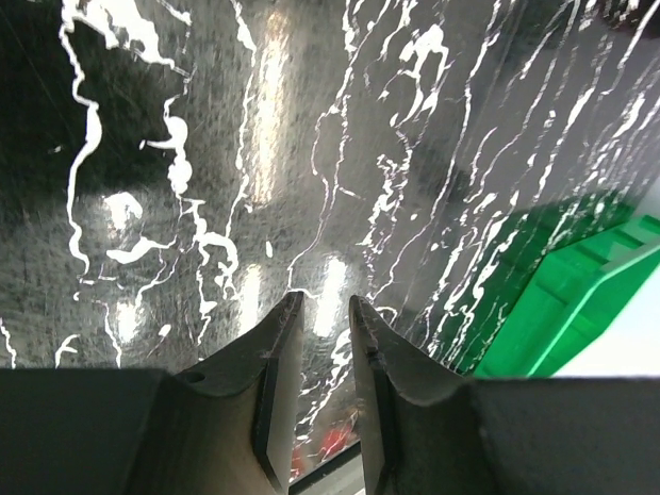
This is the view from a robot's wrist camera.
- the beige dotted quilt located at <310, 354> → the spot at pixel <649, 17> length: no beige dotted quilt visible
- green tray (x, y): <570, 298>
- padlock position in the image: padlock not found
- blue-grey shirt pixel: blue-grey shirt not visible
